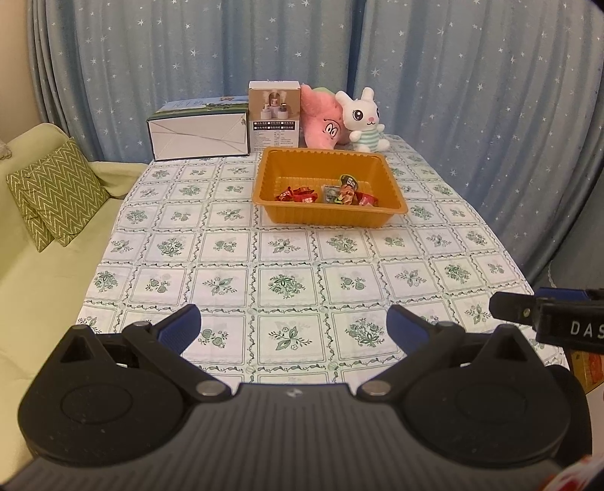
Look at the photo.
[request] Can you tell if the white bunny plush at pixel (364, 122) is more than 520mm away from the camera? Return a boolean.
[reply] True
[request] Which one is less deep in the scene, the pink plush at pixel (323, 124) or the orange tray at pixel (328, 219)?
[reply] The orange tray
[request] please estimate depth for the low white box at pixel (200, 137)
No need to be exact.
[reply] 658mm
[request] Find the depth of the taller printed carton at pixel (274, 120). No need to be exact.
[reply] 676mm
[request] What's the depth to the zigzag cushion at pixel (55, 192)? No need to be exact.
[reply] 819mm
